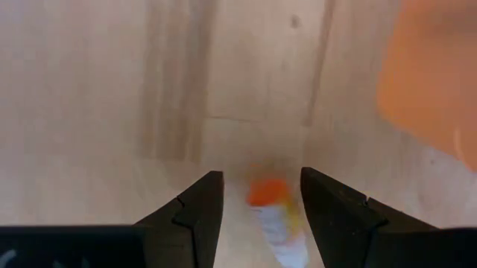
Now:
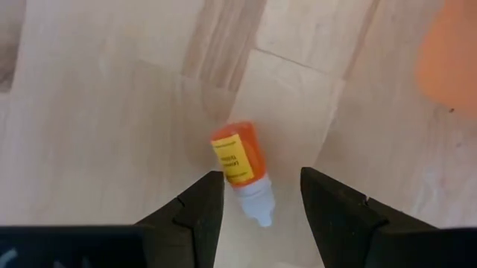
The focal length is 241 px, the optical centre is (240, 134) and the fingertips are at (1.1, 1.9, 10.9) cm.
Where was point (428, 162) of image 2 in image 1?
[404, 184]
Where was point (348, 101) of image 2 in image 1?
[314, 145]
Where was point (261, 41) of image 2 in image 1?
[213, 109]
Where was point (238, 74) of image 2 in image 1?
[196, 144]
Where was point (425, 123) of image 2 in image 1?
[395, 150]
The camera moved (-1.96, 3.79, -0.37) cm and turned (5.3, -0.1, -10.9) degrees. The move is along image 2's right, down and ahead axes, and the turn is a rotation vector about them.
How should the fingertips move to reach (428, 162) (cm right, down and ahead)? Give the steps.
Match in image 1: (404, 184)
Lens distortion: small
Corrected for the turn = (404, 184) rotated by (-5.3, 0.1, 10.9) degrees = (395, 239)
Disparity in y = 239 - 162 = 77 px
Pixels from centre = 239 - 134 = 105 px
Depth = (focal length * move down - pixels from centre * move ahead) / disparity = (241 * 3.79 - 105 * (-0.37)) / 77 = (913.39 - (-38.85)) / 77 = 952.24 / 77 = 12.4 cm
Right of the camera ~ 9.9 cm
Down from the camera ~ 1.5 cm
From the fingertips = (right, down, depth) - fingertips = (9.9, 1.5, 12.4) - (1.1, 1.9, 10.9) = (8.8, -0.4, 1.5) cm
Between the fingers? no
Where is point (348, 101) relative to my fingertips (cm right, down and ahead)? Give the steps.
Match in image 1: (314, 145)
Lens distortion: small
Corrected for the turn = (314, 145) rotated by (-5.3, 0.1, 10.9) degrees = (310, 181)
Disparity in y = 181 - 101 = 80 px
Pixels from centre = 181 - 134 = 47 px
Depth = (focal length * move down - pixels from centre * move ahead) / disparity = (241 * 3.79 - 47 * (-0.37)) / 80 = (913.39 - (-17.39)) / 80 = 930.78 / 80 = 11.6 cm
Right of the camera = (x - centre x) * depth / focal length = (348 - 240) * 11.6 / 241 = 5.2 cm
Down from the camera = (y - centre y) * depth / focal length = (101 - 134) * 11.6 / 241 = -1.6 cm
From the fingertips = (right, down, depth) - fingertips = (5.2, -1.6, 11.6) - (1.1, 1.9, 10.9) = (4.1, -3.5, 0.7) cm
Between the fingers? no
